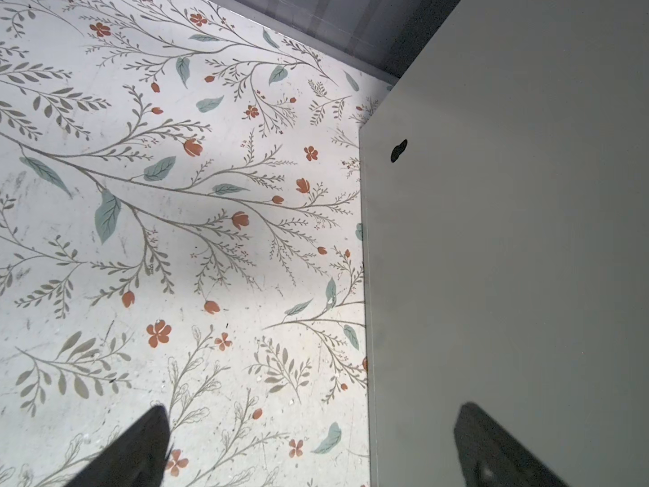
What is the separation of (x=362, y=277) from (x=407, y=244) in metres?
0.07

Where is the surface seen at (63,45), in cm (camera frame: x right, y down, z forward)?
(-21.8, -15.4, 24.6)

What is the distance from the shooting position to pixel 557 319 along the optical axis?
0.14 meters

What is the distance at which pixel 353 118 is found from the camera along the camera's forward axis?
14.42 inches

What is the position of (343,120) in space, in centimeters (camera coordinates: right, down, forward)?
(2.1, -13.5, 35.8)

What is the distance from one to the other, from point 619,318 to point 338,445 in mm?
199

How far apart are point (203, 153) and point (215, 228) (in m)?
0.07

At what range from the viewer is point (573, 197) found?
146 millimetres

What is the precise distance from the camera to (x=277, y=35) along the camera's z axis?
35.5 cm

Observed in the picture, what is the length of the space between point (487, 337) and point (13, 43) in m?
0.39

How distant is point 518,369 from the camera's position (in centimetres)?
15.6

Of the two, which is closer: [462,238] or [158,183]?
[462,238]

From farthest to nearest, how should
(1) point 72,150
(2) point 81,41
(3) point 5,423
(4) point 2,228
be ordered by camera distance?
(2) point 81,41 > (1) point 72,150 > (4) point 2,228 > (3) point 5,423

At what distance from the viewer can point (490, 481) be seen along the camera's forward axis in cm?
8.0

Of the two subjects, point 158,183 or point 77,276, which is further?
point 158,183

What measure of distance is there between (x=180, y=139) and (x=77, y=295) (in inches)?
5.61

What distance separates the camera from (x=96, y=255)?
209mm

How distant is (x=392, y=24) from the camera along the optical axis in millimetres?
403

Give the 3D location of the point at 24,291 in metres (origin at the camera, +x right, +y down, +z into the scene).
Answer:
(-0.194, 0.029, 0.186)

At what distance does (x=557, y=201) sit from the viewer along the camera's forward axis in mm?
152

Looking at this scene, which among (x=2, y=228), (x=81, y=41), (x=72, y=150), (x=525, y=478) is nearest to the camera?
(x=525, y=478)

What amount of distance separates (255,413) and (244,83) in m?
0.29
